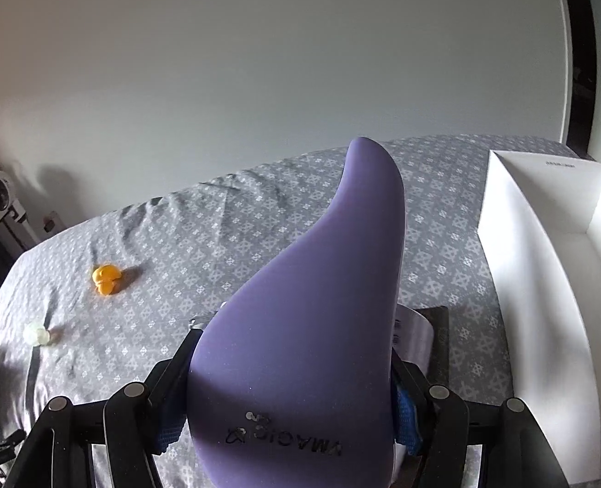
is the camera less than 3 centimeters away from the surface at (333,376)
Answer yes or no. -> No.
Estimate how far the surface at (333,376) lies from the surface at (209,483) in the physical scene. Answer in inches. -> ~8.7 inches.
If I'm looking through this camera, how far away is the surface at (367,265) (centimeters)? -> ~9.5 centimeters.
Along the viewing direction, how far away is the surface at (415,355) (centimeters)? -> ~15.6 centimeters.
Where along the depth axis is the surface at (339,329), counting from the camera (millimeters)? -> ~84 millimeters.
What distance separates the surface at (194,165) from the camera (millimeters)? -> ~1128 millimeters.
